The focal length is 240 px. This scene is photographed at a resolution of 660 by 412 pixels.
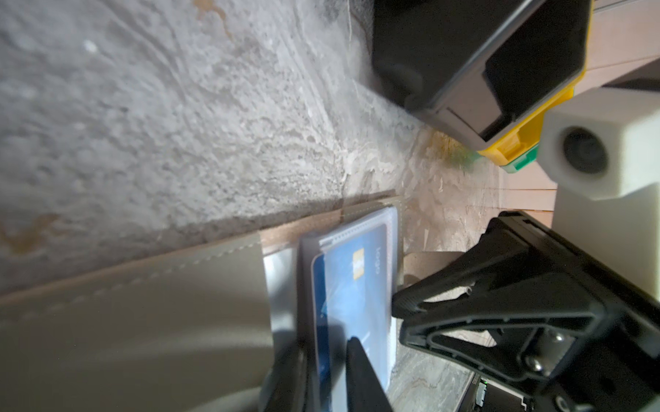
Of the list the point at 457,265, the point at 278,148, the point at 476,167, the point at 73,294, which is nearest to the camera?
the point at 73,294

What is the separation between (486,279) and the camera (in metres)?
0.14

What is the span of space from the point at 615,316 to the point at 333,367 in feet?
0.39

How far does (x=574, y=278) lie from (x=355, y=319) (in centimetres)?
10.3

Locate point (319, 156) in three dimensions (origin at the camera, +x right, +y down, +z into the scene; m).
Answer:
(-0.004, -0.019, 0.100)

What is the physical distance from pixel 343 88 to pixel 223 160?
2.49 inches

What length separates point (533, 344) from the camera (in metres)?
0.12

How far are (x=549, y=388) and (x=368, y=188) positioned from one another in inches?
5.14

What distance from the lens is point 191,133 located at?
6.4cm

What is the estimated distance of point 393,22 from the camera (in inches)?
4.52

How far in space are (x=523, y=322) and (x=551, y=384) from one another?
45 millimetres

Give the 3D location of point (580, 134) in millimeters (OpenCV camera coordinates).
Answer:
(99, -26, 100)

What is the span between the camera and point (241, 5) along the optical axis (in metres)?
0.07

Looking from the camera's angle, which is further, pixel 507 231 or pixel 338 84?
pixel 507 231

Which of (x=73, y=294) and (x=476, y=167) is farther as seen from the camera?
(x=476, y=167)

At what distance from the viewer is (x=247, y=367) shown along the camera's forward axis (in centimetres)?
7.2

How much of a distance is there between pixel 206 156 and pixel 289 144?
0.098ft

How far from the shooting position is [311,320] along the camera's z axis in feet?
0.29

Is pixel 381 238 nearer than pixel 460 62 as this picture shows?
No

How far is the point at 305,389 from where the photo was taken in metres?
0.08

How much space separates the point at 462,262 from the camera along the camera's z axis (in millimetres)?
140

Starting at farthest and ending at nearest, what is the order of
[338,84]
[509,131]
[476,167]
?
1. [476,167]
2. [509,131]
3. [338,84]

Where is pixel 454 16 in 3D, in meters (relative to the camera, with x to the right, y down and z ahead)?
(0.047, -0.067, 0.096)
